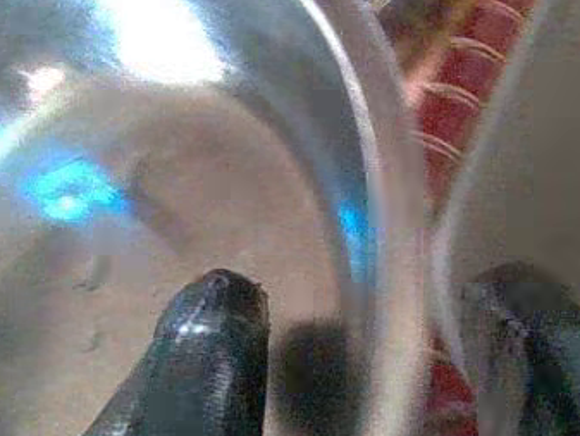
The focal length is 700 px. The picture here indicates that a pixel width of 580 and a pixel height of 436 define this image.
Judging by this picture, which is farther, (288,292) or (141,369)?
(288,292)

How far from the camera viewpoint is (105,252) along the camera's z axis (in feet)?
0.519

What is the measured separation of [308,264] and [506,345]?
0.044 metres

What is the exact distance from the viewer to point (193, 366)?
73mm

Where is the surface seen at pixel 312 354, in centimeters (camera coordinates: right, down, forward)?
(0.4, 2.2, 11.0)

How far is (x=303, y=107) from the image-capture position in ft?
0.392

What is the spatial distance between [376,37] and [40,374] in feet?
0.351

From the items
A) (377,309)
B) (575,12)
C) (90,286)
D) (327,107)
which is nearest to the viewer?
(377,309)

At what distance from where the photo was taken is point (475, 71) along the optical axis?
0.201 metres

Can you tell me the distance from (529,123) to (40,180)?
5.39 inches

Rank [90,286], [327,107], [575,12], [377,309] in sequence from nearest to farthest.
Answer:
[377,309] → [327,107] → [90,286] → [575,12]

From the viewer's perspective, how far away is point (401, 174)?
0.268 feet

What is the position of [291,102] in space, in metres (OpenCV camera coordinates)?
(0.000, -0.020, 0.124)

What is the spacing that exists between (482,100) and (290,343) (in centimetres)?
11.3

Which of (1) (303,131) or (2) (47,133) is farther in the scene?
(2) (47,133)

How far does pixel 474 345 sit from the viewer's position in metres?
0.093

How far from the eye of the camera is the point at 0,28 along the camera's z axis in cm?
16.3

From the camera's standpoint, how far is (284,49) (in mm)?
118

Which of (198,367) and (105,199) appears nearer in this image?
(198,367)

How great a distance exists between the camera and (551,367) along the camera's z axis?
0.070 m

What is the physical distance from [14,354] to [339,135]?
0.100 m

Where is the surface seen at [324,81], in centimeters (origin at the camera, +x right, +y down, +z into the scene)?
(0.5, -2.0, 10.6)
